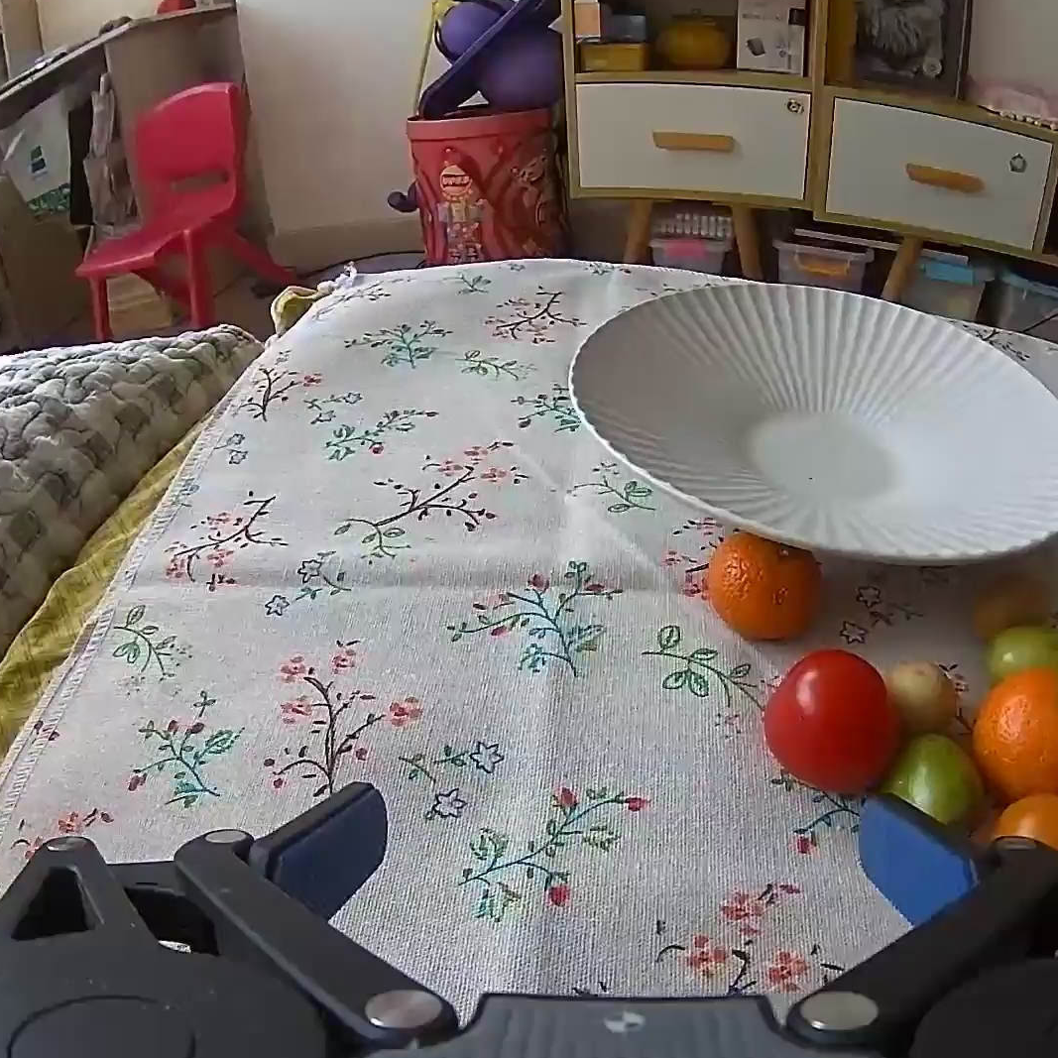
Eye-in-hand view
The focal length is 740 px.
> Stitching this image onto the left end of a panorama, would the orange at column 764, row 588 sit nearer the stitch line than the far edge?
yes
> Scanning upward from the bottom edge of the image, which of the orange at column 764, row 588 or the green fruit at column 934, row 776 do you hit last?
the orange
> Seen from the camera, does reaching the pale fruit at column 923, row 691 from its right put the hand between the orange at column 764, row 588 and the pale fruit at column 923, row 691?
no
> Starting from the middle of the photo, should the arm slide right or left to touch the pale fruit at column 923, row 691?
right
